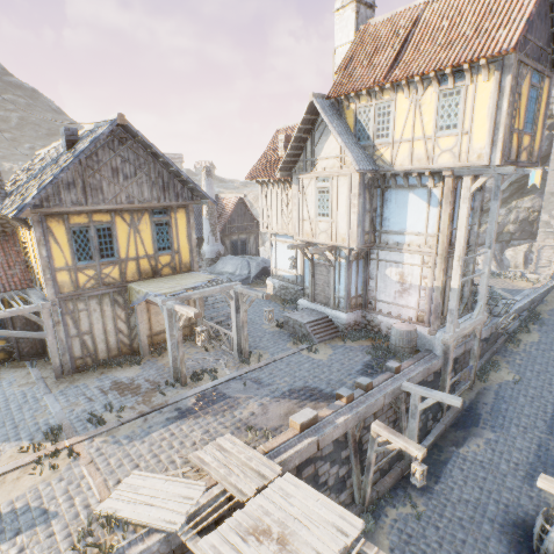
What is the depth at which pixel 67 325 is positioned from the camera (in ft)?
43.3

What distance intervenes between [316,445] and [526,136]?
12.2m

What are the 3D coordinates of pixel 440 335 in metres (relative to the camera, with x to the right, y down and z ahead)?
(6.29, 2.28, 14.30)

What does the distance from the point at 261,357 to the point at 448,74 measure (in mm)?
11518

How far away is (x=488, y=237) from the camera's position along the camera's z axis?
49.5ft

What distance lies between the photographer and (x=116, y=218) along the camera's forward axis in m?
13.8

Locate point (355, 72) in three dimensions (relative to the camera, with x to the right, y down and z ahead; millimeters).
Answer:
(3081, -7954, 15112)

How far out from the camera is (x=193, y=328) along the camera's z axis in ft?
54.9

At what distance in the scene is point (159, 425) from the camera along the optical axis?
34.1 ft

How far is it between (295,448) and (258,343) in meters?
7.09

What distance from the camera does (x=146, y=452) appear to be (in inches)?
366

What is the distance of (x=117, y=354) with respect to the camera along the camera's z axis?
1458 cm

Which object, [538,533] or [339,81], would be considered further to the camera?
[339,81]

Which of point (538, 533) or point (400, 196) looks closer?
point (538, 533)

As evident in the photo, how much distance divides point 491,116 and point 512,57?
5.08 ft

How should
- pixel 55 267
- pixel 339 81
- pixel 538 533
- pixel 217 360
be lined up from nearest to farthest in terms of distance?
pixel 538 533, pixel 55 267, pixel 217 360, pixel 339 81

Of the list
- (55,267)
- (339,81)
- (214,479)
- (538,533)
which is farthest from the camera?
(339,81)

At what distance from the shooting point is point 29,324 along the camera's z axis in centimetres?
1450

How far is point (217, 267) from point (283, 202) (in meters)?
9.54

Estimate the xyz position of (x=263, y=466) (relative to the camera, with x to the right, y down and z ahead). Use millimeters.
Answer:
(-328, 4416, 8388)

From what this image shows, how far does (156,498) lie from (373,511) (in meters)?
7.12

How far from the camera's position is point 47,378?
13313 mm

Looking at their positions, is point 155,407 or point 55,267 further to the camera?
point 55,267
